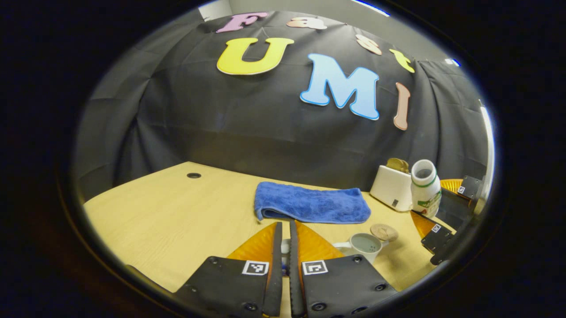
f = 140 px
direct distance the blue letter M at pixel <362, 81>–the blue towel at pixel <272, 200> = 78.3 centimetres
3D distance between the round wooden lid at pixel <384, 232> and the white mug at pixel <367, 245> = 18.1 centimetres
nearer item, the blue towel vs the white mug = The white mug
